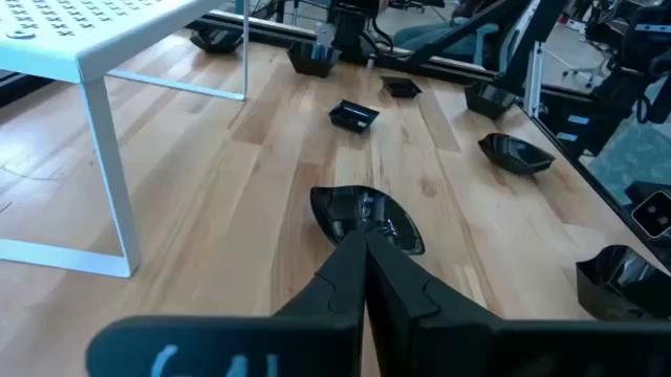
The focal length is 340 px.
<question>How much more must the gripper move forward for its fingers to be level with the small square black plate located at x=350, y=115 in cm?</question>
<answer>38.4</answer>
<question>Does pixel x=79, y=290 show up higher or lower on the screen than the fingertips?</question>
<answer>lower</answer>
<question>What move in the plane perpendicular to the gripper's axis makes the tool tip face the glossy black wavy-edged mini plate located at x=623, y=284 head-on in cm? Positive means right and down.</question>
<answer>(+23.6, +11.9)</answer>
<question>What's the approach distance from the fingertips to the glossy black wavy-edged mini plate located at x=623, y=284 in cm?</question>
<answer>14.9</answer>
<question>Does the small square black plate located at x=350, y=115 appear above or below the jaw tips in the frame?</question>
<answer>above</answer>
